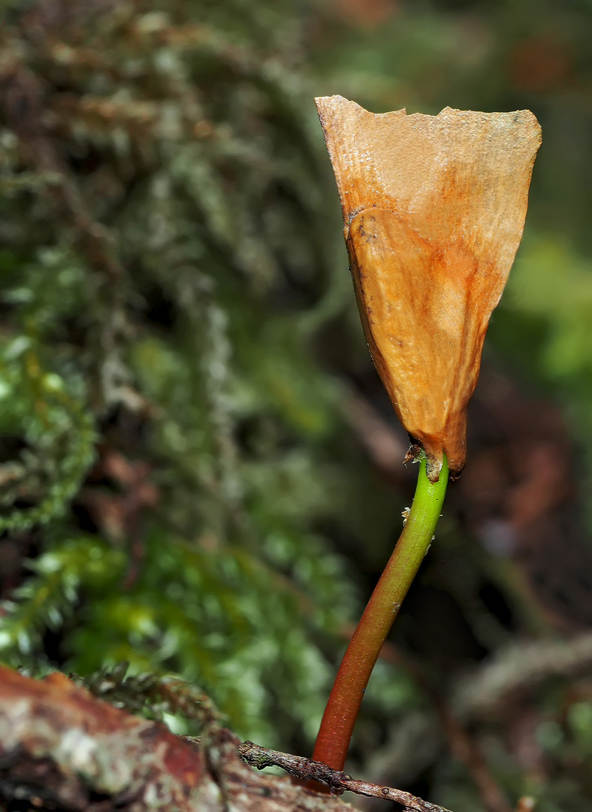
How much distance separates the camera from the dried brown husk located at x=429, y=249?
About 3.9 centimetres.

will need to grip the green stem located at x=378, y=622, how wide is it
About 0.1 centimetres.

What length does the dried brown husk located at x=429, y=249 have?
About 1.4 centimetres.

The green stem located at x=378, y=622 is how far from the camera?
About 3.9 centimetres.

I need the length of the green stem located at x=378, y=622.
About 1.3 centimetres.

